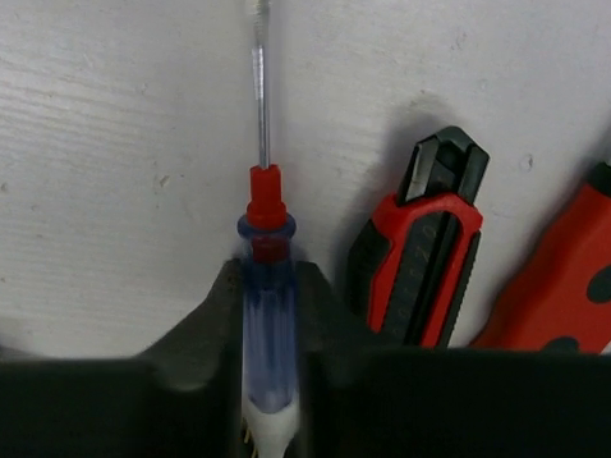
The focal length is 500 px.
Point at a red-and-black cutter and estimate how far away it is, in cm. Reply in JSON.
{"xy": [418, 243], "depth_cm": 13.0}
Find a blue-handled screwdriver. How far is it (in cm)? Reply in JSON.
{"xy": [265, 205], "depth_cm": 13.1}
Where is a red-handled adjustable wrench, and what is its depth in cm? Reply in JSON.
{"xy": [588, 269], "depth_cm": 13.8}
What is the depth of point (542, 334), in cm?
14.7
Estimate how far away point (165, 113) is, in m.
0.128
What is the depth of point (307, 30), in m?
0.120
